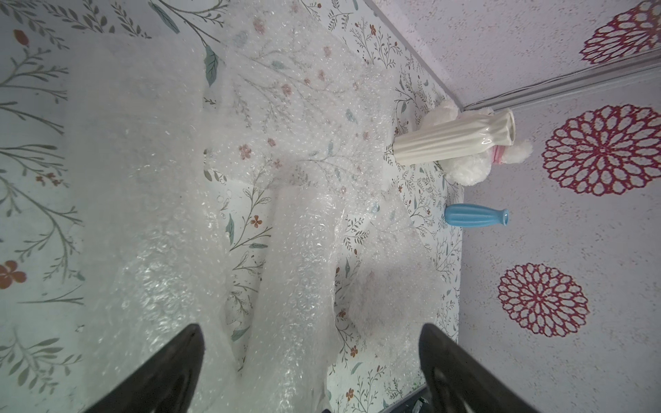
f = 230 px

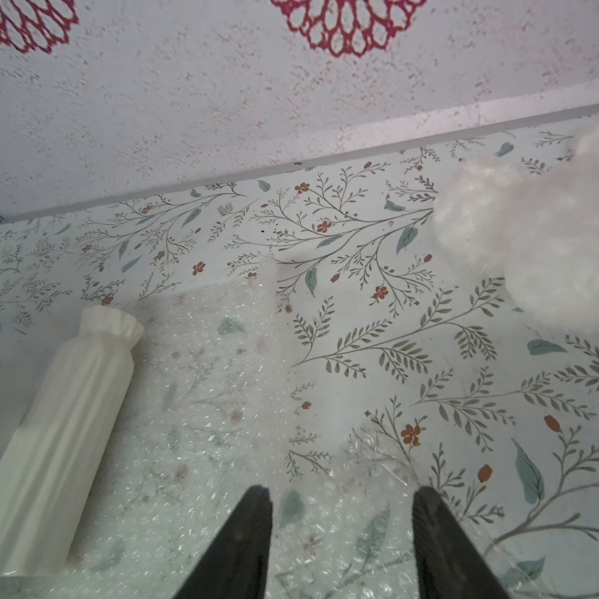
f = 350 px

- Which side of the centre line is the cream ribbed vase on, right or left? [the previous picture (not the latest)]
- Right
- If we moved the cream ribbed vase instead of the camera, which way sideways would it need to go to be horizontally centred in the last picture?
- Right
